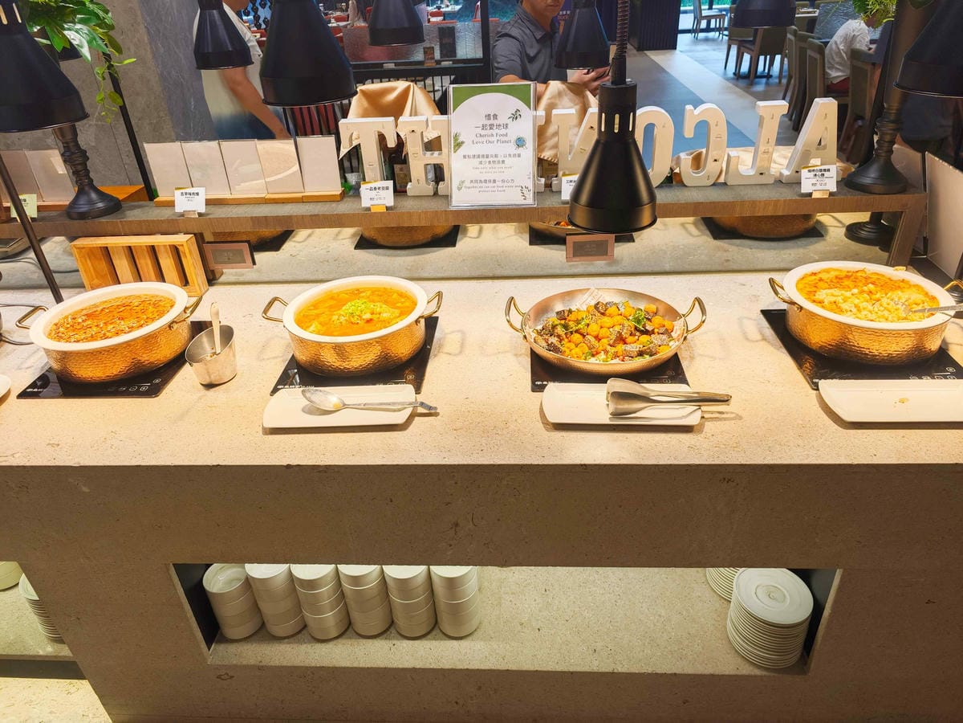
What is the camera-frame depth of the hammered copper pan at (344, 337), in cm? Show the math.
Edges: (275, 322), (441, 291)
Real size across the view ≈ 37.1 cm
Size in pixels = √((441 − 275)² + (322 − 291)²) = 169 px
Focal length ≈ 640 px
Depth = focal length × real size / size in pixels = 640 × 37.1 / 169 = 140.5 cm
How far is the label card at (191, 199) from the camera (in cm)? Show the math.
Edges: (174, 201), (205, 201)
Real size across the view ≈ 8.1 cm
Size in pixels = 205 − 174 = 31 px
Depth = focal length × real size / size in pixels = 640 × 8.1 / 31 = 167.2 cm
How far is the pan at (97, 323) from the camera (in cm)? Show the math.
Edges: (31, 339), (202, 297)
Real size across the view ≈ 39.3 cm
Size in pixels = √((202 − 31)² + (339 − 297)²) = 176 px
Depth = focal length × real size / size in pixels = 640 × 39.3 / 176 = 142.9 cm
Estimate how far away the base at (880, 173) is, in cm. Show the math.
Edges: (843, 183), (908, 179)
Real size across the view ≈ 16.4 cm
Size in pixels = √((908 − 843)² + (183 − 179)²) = 65 px
Depth = focal length × real size / size in pixels = 640 × 16.4 / 65 = 161.5 cm
